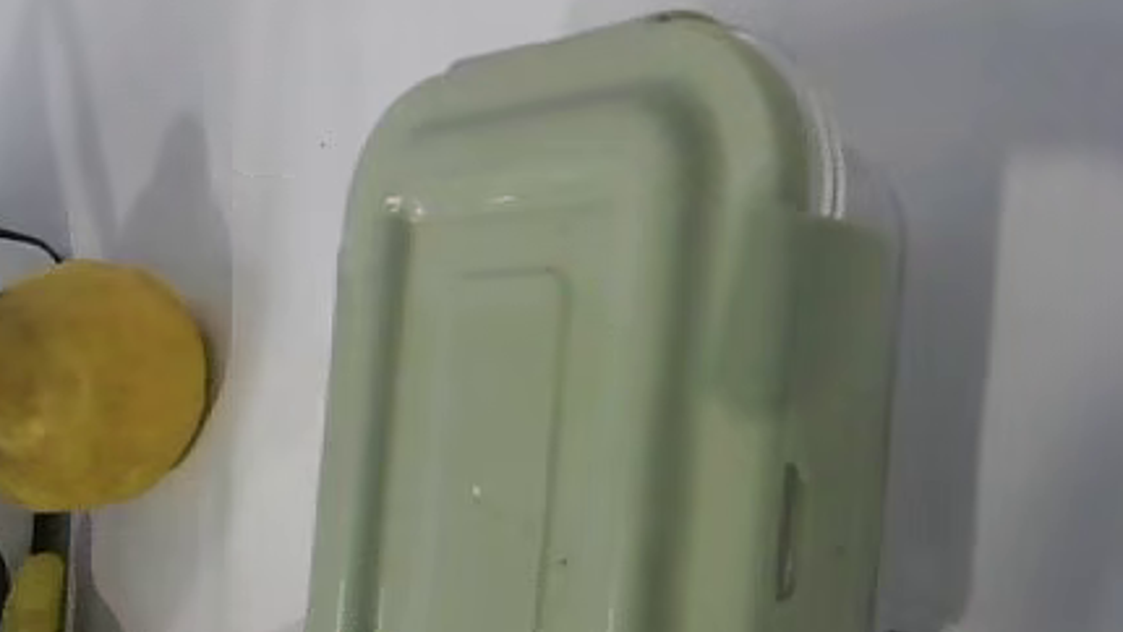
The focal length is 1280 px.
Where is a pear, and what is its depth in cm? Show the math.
Position in the image: (63, 385)
Edges: (12, 285), (73, 510)
Size in the image = √((73 - 12)² + (510 - 285)²) = 233 px
True size ≈ 6.2 cm
Distance from the camera = focal length × true size / size in the image = 1280 × 6.2 / 233 = 34.1 cm
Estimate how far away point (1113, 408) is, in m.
0.194
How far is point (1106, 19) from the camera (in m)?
0.198
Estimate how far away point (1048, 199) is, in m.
0.203
